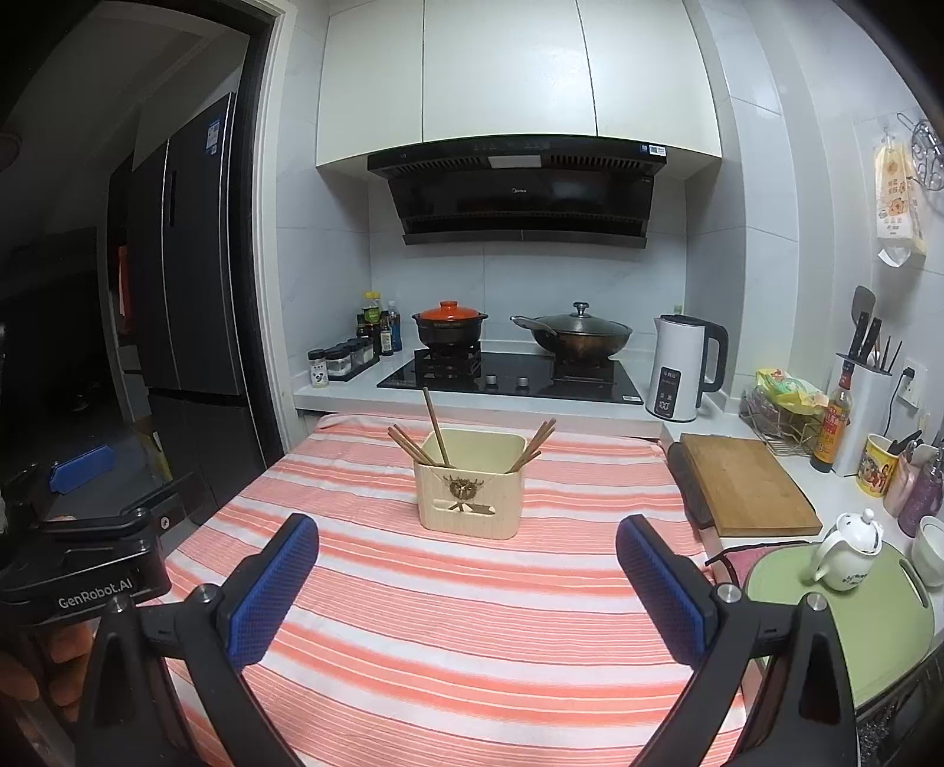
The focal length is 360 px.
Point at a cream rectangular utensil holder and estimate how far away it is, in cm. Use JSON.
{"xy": [473, 499], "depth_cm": 51.3}
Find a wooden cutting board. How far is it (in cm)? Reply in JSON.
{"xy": [752, 499], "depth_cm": 43.7}
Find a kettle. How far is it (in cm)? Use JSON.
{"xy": [677, 384], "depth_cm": 73.7}
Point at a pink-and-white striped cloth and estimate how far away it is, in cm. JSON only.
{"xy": [420, 648], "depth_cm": 35.4}
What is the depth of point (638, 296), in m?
1.201
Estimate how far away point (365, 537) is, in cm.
53.7
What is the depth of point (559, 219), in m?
1.083
